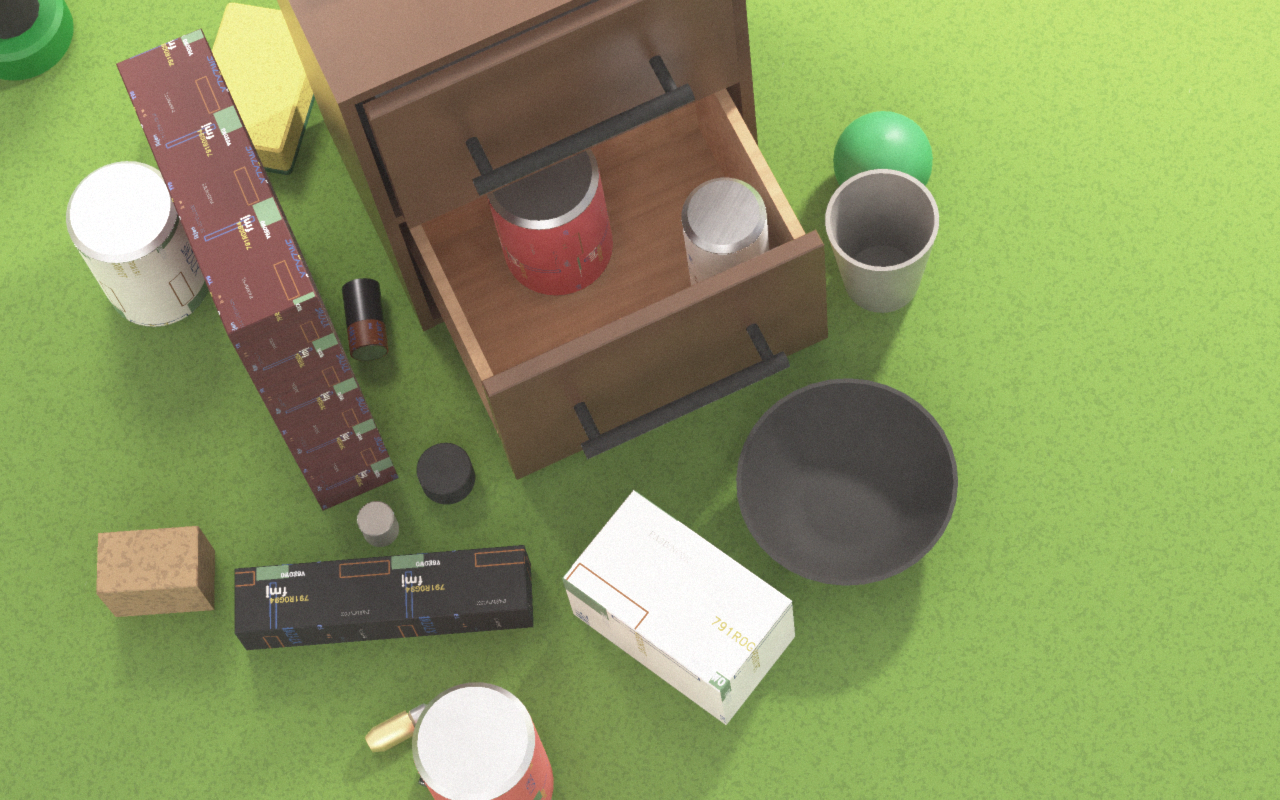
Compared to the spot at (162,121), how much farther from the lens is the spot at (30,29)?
0.33 m
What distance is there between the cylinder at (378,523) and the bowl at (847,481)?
0.31 m
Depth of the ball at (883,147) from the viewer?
1.80 m
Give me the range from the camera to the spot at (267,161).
1.89 m
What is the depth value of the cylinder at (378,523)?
1.77 m
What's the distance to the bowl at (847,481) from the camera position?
1.78 m
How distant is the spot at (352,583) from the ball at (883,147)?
0.45 m
